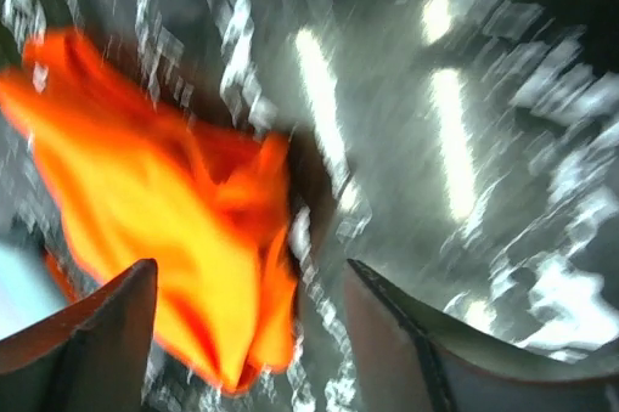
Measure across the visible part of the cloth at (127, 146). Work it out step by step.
Actual size ≈ 23.6 cm
Endpoints: (25, 47), (293, 309)
Apparent size = √((293 − 25)² + (309 − 47)²) = 375 px
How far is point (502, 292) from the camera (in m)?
0.188
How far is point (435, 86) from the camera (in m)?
0.162
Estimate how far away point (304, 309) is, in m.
0.292
